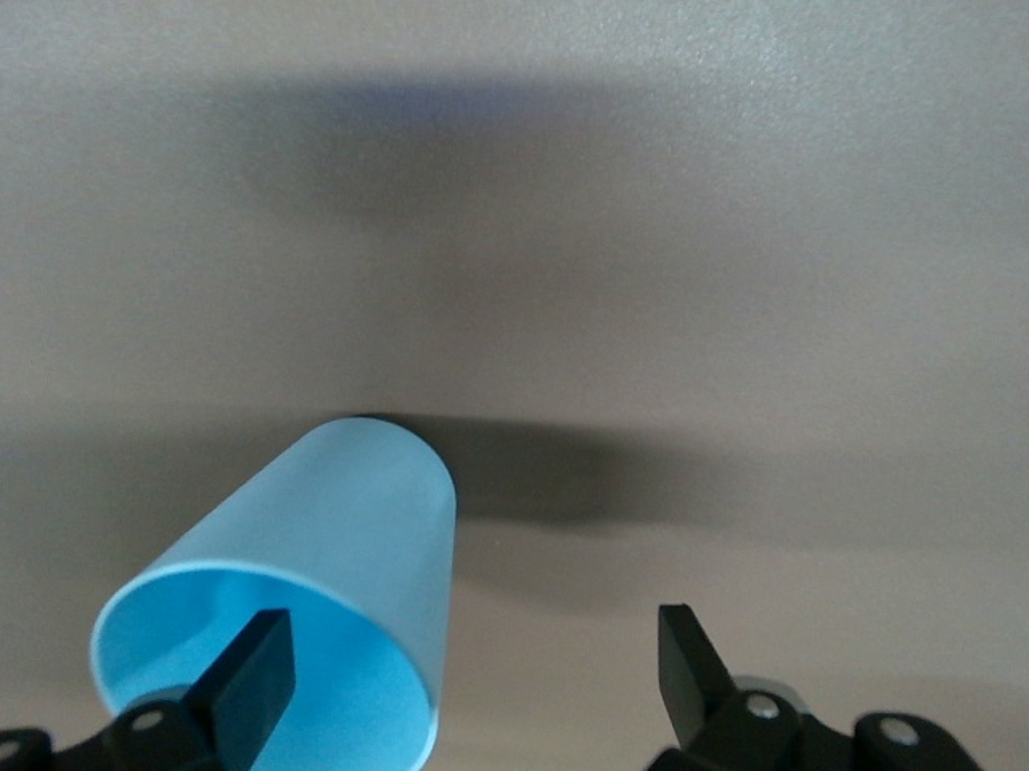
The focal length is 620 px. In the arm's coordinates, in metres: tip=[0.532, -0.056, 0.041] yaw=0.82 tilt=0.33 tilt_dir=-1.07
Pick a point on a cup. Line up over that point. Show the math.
Cup: at (307, 620)
Going straight down, the gripper lands at: (501, 501)
Error right in the image ≈ -0.056 m
Error up in the image ≈ -0.022 m
Image right, in the arm's axes = (cos(yaw), sin(yaw)) = (cos(0.82), sin(0.82)) = (0.682, 0.731)
Image up, in the arm's axes = (-sin(yaw), cos(yaw)) = (-0.731, 0.682)
Move = error right · image right + error up · image up = -0.056 · (0.682, 0.731) + (-0.022) · (-0.731, 0.682) = (-0.022, -0.056) m
Target = tip + move = (0.532, -0.056) + (-0.022, -0.056) = (0.510, -0.112) m
Distance to move = √((-0.022)² + (-0.056)²) = 0.060 m
Lined up before the move (within 0.02 m)? 0.060 ≥ 0.02, so no
